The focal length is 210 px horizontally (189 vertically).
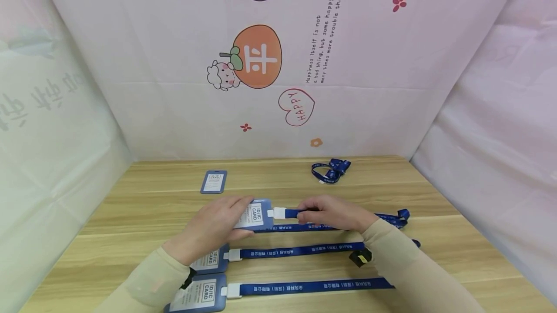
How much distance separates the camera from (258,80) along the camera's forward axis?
55.8cm

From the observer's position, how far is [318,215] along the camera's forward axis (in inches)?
16.09

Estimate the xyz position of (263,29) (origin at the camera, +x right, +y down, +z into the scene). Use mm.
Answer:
(-23, -326, 479)

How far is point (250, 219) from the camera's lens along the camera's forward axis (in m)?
0.424

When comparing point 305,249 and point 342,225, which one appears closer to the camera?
point 342,225

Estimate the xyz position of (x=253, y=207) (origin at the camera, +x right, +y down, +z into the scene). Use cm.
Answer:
(-4.1, 12.1, 43.5)

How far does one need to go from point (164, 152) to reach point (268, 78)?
0.441 metres

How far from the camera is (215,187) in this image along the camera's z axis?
636mm

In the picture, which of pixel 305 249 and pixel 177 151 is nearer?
pixel 305 249

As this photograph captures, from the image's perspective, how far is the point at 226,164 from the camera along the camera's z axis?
2.405ft

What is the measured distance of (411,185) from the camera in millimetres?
678

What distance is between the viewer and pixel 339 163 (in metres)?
0.734

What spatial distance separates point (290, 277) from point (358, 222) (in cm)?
19.6

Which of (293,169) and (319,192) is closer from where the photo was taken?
(319,192)

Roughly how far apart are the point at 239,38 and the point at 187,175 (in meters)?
0.468

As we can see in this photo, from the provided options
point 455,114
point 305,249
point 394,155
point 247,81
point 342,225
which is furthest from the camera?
point 394,155

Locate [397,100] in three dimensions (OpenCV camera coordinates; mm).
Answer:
(386, -191, 643)

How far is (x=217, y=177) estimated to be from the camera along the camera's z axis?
26.43 inches

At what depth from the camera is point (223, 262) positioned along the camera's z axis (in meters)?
0.449

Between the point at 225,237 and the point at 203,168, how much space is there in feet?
1.304

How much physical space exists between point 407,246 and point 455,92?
57.9 cm

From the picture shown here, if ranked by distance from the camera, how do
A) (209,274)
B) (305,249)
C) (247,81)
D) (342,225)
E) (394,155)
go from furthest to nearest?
(394,155) → (247,81) → (305,249) → (209,274) → (342,225)

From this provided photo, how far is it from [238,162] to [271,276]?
1.392 ft
